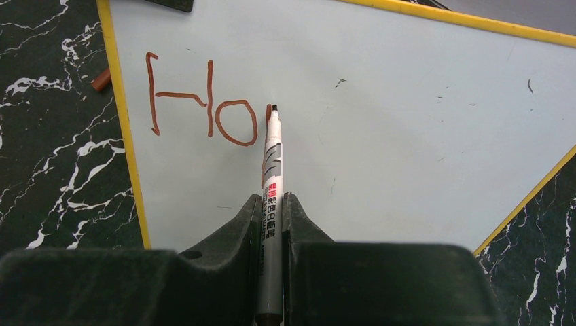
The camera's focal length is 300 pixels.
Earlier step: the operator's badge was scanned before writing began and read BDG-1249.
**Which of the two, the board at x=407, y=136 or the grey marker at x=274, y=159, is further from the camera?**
It's the board.

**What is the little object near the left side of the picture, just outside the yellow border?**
It is a small red-brown cylinder that looks like a pen cap.

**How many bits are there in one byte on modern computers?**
Eight bits

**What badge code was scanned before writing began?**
BDG-1249

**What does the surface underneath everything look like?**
It is a dark, marble-patterned surface with white veins.

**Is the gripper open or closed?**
Closed, holding a marker

